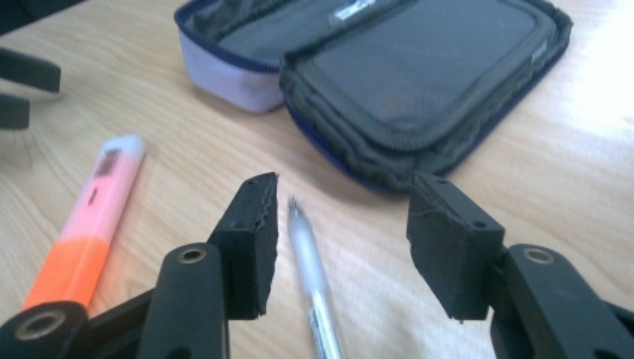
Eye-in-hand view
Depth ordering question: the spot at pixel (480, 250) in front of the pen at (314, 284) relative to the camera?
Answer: Yes
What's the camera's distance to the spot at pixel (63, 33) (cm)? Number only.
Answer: 37.7
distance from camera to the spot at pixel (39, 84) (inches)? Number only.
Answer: 10.4
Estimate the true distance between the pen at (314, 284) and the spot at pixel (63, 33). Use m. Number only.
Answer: 0.437
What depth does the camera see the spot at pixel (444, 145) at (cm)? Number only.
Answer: 17.2
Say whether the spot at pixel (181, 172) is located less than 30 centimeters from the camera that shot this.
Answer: Yes
